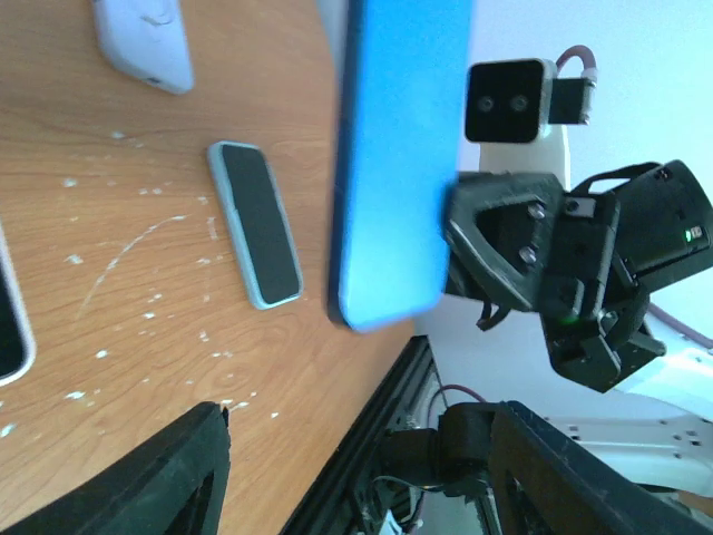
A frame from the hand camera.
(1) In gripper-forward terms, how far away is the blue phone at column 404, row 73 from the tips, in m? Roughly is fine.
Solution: 0.08 m
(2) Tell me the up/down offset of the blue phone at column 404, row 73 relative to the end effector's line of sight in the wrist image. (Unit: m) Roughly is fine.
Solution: Up: 0.07 m
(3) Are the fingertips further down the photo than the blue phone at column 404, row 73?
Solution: Yes
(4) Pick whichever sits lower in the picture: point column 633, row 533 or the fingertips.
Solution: Point column 633, row 533
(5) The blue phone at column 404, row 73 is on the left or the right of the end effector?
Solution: Right
